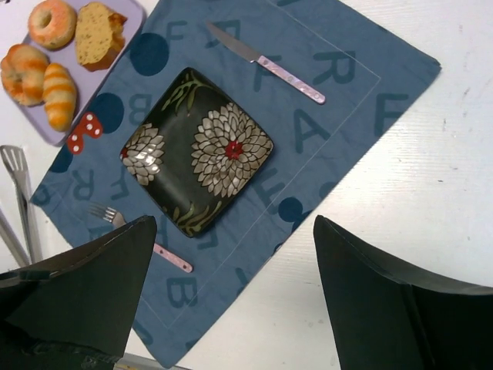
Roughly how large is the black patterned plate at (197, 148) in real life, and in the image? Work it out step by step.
Real span ≈ 19.1 cm
Opposite edges: (153, 197), (235, 103)
Apparent span = √((235 - 153)² + (197 - 103)²) = 125 px
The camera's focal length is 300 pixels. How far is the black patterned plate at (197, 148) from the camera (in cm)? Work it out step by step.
Depth = focal length × real span / apparent span = 300 × 19.1 / 125 = 45.8 cm
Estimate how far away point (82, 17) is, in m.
0.526
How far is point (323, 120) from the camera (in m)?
0.406
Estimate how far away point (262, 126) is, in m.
0.430
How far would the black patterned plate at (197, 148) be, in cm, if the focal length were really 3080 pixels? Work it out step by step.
Depth = focal length × real span / apparent span = 3080 × 19.1 / 125 = 470.6 cm
